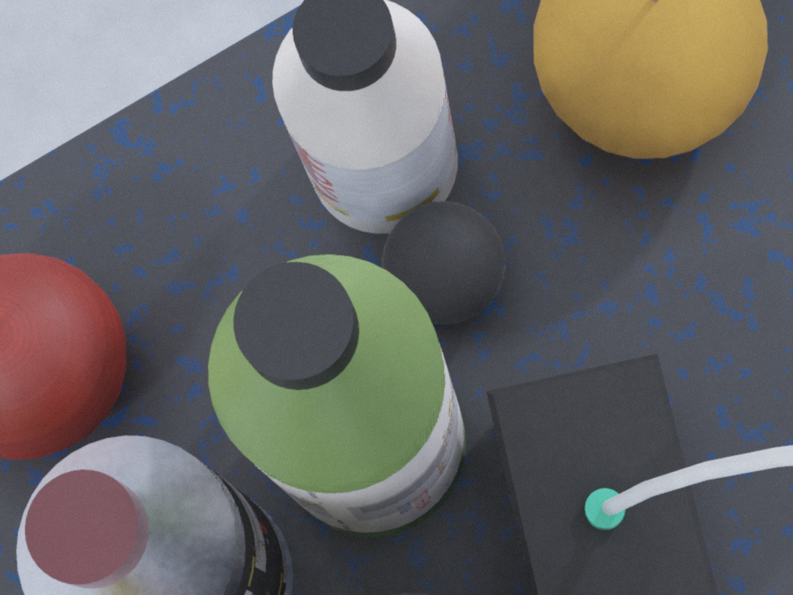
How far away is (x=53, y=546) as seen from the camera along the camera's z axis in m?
0.455

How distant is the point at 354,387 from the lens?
455 mm

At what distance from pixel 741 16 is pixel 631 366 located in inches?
4.82

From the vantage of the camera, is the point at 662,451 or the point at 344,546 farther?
the point at 344,546

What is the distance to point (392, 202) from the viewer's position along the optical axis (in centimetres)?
59.9

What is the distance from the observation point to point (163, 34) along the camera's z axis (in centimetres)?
149.4

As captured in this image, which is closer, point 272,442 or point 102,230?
point 272,442

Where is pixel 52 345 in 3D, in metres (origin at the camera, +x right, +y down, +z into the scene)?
(-0.112, 0.016, 0.572)

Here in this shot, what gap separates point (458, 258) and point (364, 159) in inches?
2.15

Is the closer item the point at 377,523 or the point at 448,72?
the point at 377,523

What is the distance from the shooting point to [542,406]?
0.553 meters

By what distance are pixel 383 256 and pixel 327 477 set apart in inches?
5.55

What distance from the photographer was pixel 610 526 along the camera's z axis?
1.762 ft

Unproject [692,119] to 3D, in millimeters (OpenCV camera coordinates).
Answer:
(98, -59, 579)

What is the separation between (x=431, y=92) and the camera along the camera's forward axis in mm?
549

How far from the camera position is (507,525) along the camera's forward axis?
60.5 cm

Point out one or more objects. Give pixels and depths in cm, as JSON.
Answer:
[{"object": "bottle", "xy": [367, 110], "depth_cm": 53.6}]

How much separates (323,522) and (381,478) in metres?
0.117
